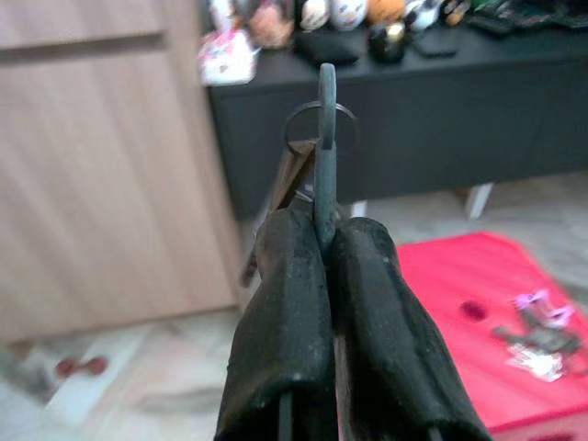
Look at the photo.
- What's the depth to the point at (160,370)? Round it.
- 88 cm from the camera.
- What's the depth to the point at (197,281)? Round it.
- 82 cm from the camera.
- What's the depth to the point at (120,59)? Round it.
- 48 cm from the camera.
- What's the depth to the point at (34,198)? Round it.
- 60 cm from the camera.
- What's the depth to the point at (446,129)? Round it.
- 86 cm from the camera.
